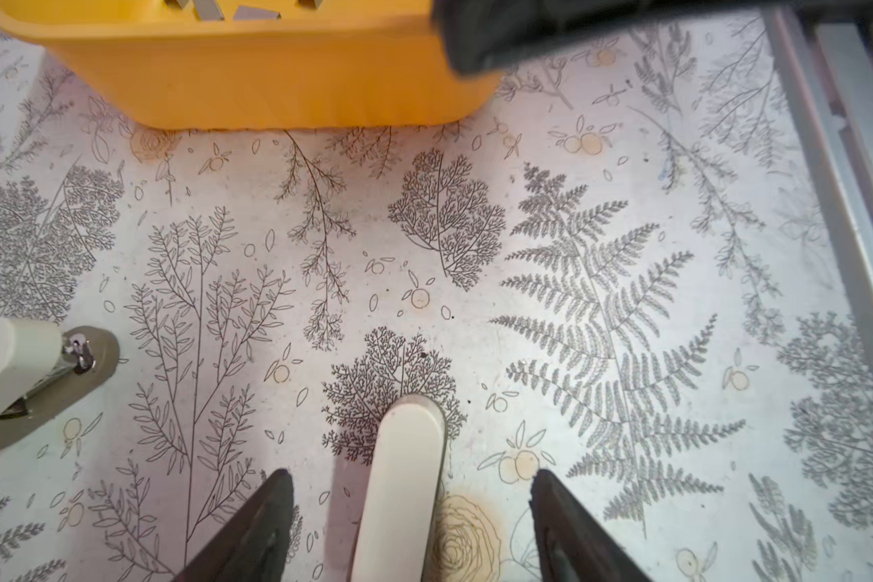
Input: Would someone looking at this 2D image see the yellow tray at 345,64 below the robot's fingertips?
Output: No.
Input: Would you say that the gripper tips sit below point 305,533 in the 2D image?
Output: No.
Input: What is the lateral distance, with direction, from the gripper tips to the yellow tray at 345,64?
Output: Left 1.1 in.
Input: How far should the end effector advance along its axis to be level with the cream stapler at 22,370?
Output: About 1.7 in.
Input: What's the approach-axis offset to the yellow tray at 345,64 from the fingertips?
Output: About 4.2 in.
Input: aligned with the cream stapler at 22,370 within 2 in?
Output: No.
